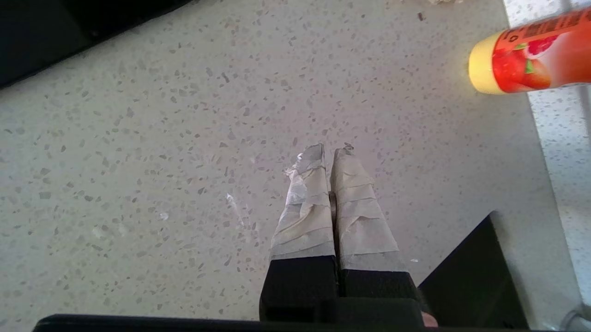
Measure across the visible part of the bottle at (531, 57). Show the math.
Real size ~ 5.1 cm
Endpoints: (527, 24), (536, 89)
Apparent size = sqrt((536 - 527)**2 + (89 - 24)**2) = 66 px
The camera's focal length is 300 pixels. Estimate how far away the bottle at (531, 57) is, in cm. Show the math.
Distance from the camera = focal length * real size / apparent size = 300 * 5.1 / 66 = 23.2 cm
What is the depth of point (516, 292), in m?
0.357
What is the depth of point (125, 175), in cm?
17.0
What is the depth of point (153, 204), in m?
0.176
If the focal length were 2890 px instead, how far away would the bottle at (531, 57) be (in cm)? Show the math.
Distance from the camera = focal length * real size / apparent size = 2890 * 5.1 / 66 = 223.3 cm
